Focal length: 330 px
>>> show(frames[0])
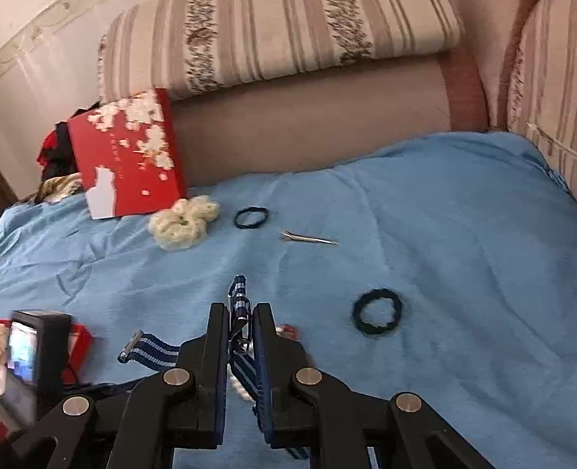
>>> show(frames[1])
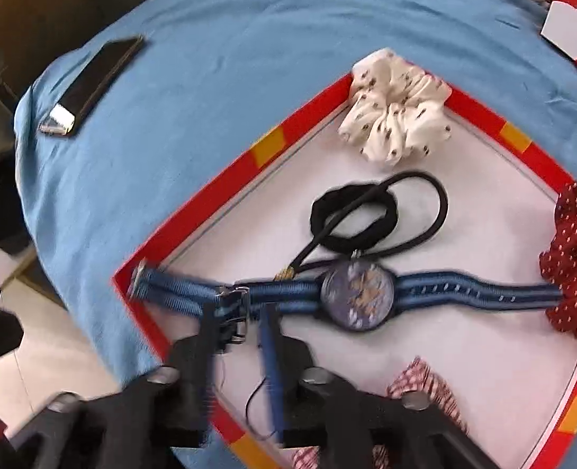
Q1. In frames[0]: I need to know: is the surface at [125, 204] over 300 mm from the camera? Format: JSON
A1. {"result": true}

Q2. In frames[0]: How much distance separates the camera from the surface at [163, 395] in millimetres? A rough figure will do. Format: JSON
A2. {"result_mm": 67}

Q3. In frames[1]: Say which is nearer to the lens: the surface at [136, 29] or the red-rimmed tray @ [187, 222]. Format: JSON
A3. {"result": "red-rimmed tray @ [187, 222]"}

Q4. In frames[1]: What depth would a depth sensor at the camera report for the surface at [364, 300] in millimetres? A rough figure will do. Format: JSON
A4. {"result_mm": 159}

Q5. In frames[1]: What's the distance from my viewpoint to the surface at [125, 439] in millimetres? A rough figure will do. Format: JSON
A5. {"result_mm": 51}

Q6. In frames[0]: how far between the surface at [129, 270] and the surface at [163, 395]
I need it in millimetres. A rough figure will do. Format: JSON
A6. {"result_mm": 469}

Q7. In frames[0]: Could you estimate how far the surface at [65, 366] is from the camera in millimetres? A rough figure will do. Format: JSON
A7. {"result_mm": 173}

